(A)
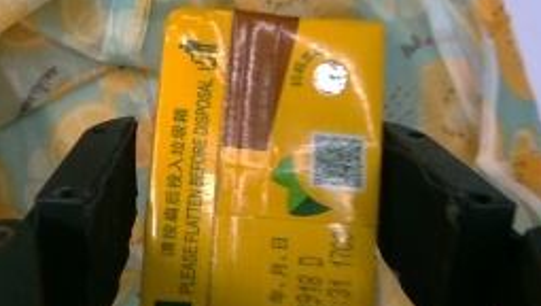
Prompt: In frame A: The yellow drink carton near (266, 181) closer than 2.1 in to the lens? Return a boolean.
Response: False

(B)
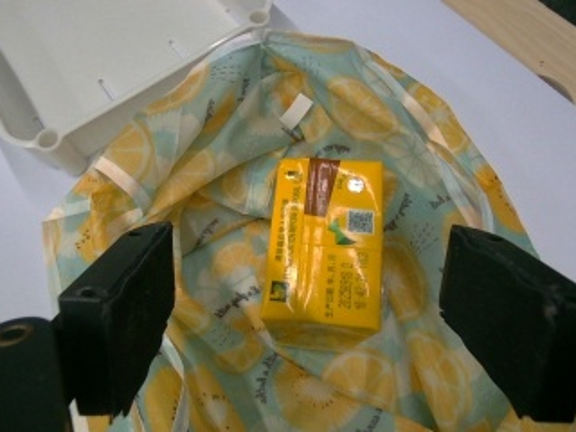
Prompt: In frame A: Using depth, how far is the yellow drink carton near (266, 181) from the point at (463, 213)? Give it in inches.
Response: 1.2

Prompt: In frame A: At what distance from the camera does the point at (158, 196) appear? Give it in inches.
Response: 3.0

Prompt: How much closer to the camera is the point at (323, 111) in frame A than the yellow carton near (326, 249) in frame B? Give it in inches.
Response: 2.2

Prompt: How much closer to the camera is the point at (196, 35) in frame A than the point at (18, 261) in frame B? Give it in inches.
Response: 6.5

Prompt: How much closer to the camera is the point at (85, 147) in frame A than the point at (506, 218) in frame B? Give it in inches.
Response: 5.7

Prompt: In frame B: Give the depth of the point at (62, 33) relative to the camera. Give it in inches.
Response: 12.5

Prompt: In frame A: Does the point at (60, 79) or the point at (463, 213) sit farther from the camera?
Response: point at (60, 79)

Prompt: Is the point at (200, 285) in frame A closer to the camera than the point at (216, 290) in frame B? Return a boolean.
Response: True

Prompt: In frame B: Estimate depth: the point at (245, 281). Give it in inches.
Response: 9.5

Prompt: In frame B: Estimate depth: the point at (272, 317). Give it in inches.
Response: 5.2

